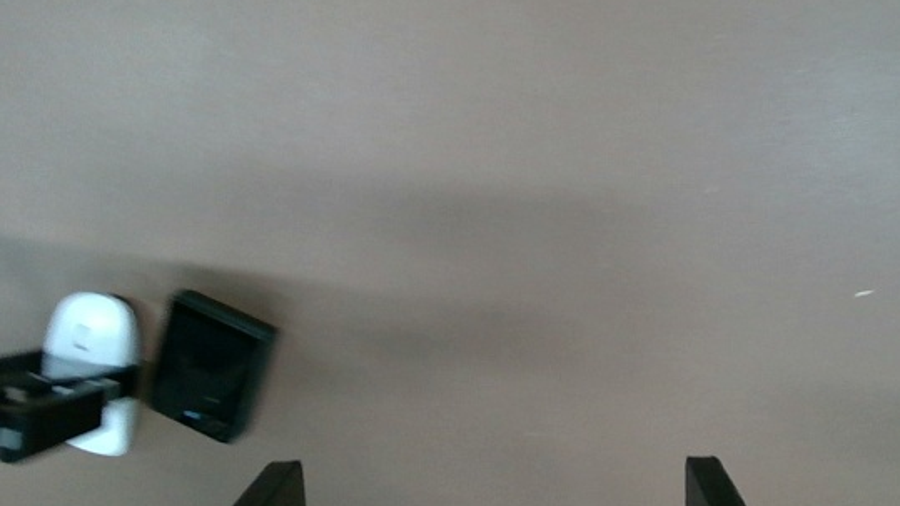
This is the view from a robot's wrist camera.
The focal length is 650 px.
I need to move sideways to line up with the mouse at pixel 87,341, and the move is 285 mm to the left.
The along-axis distance from the fingertips to the mouse at pixel 87,341 works out to 259 mm.
